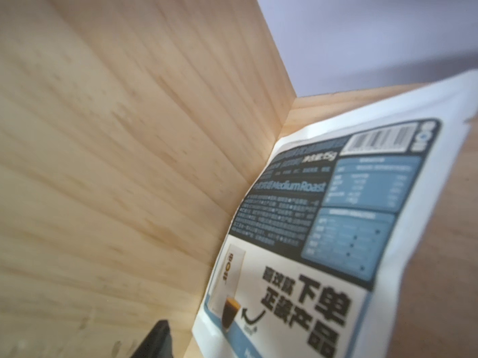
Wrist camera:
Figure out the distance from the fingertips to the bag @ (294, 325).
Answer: approx. 3.2 centimetres
